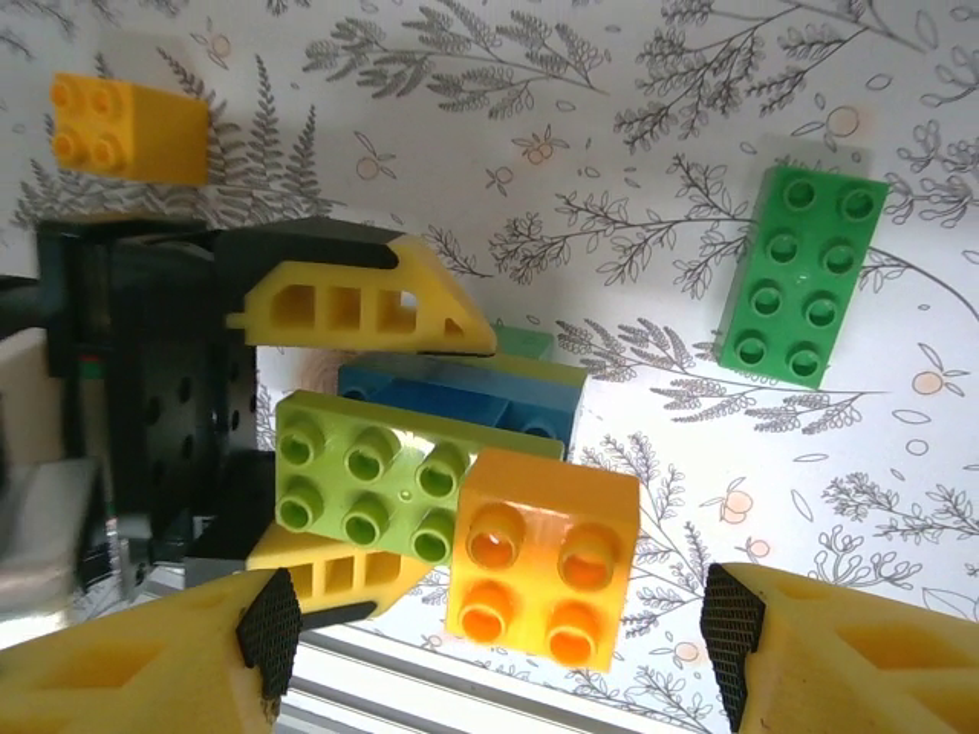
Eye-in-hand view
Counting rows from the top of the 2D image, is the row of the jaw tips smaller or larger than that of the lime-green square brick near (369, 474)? larger
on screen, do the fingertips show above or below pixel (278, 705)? above
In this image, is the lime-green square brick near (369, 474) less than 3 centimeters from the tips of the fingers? no
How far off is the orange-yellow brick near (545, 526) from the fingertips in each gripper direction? right: 0.8 centimeters, then up: 0.4 centimeters, then forward: 1.1 centimeters
